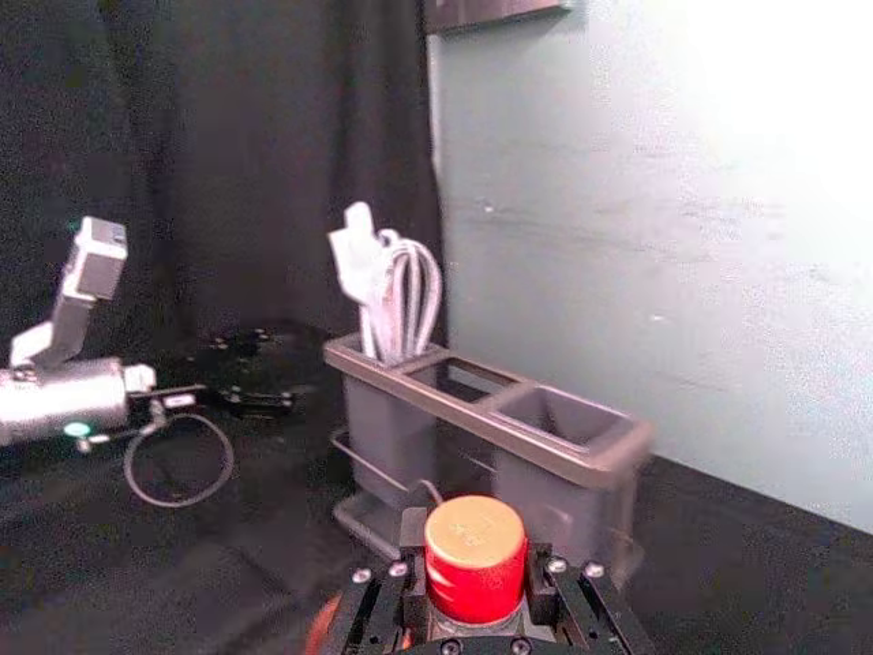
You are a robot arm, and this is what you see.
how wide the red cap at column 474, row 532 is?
2.4cm
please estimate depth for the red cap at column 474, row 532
13.6cm
